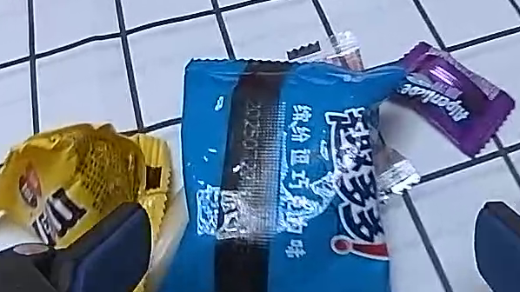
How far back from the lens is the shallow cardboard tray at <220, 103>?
I can't answer that: there isn't a shallow cardboard tray in the photo.
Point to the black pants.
I don't see any black pants in this image.
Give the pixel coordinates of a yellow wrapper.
<78, 175>
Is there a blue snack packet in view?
Yes.
